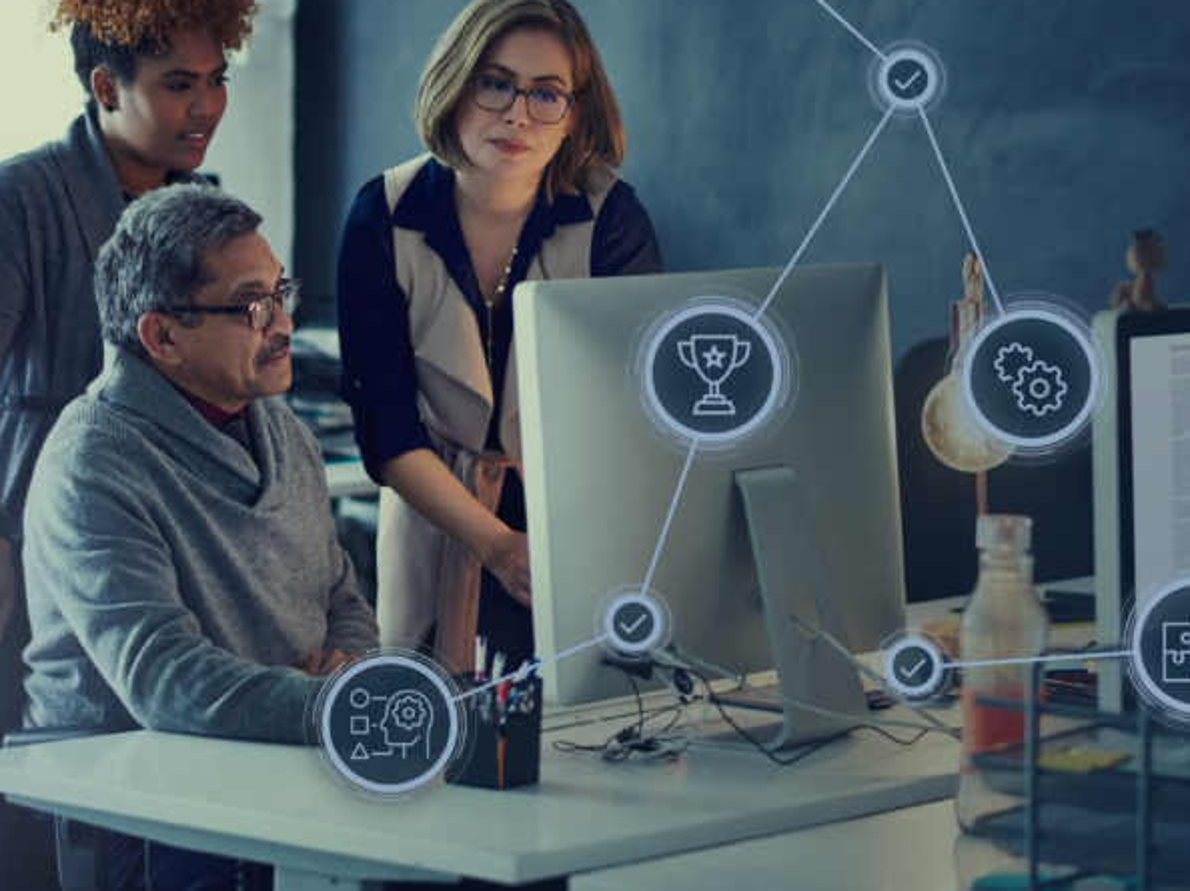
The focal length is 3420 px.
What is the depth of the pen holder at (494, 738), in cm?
368.0
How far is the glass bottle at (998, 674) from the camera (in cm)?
349.9
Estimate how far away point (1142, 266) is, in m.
3.575
